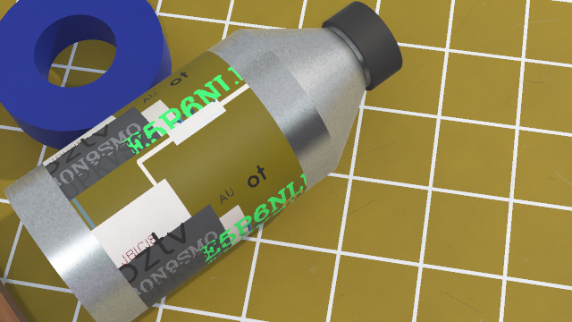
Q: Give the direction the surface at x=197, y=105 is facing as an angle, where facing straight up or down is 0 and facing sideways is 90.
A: ~8°.
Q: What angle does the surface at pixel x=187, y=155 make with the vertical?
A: ~75°.
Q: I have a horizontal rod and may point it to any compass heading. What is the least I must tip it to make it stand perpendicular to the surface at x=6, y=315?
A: ~90°.
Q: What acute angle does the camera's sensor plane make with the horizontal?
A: ~23°.
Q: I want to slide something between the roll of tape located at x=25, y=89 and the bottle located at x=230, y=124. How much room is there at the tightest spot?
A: ~1 centimeter.
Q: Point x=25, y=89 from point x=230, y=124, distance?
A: ~10 centimeters.
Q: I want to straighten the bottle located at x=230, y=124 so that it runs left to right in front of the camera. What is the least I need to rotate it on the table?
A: ~38°.
